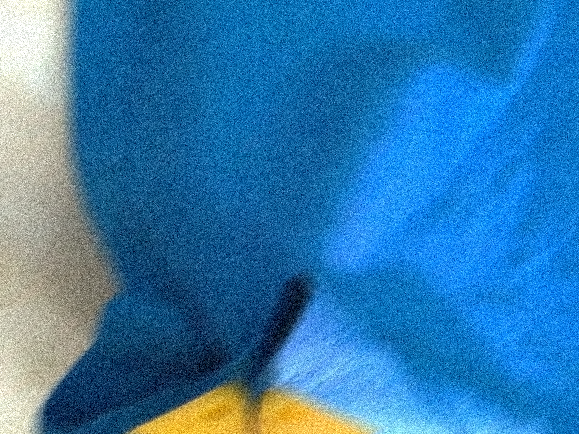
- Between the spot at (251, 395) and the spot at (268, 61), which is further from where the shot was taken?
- The spot at (268, 61).
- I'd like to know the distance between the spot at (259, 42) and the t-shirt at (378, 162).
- Roughly 6.7cm.
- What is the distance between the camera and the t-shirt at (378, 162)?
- Roughly 19.8cm.
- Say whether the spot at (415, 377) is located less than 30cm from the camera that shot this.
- Yes.
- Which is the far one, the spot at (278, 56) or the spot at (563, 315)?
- The spot at (563, 315).
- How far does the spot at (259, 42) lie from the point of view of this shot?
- Roughly 18.9cm.
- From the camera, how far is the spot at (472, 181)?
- Roughly 23.5cm.
